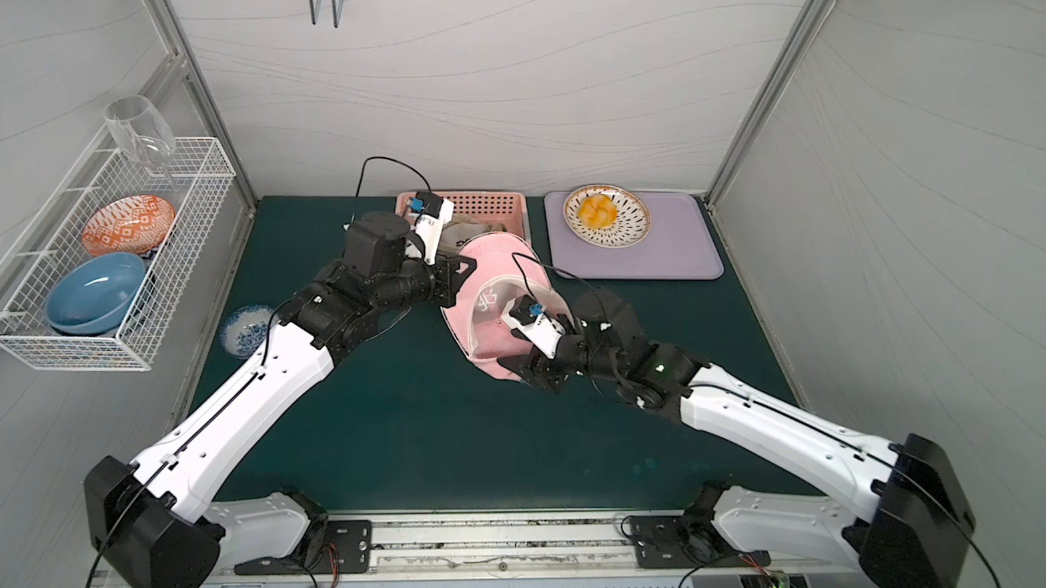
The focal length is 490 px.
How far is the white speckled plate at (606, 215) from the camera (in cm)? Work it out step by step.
Opposite edges: (564, 215), (649, 215)
Real size ≈ 20.1 cm
Size in the image = 649 − 564 = 85 px
Distance = focal length × real size / size in the image = 490 × 20.1 / 85 = 115.9 cm
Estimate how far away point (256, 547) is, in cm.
55.7
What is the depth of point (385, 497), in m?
0.81
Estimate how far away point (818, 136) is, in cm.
90.8
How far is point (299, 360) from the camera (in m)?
0.48
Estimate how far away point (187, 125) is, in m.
1.00
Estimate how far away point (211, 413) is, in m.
0.44
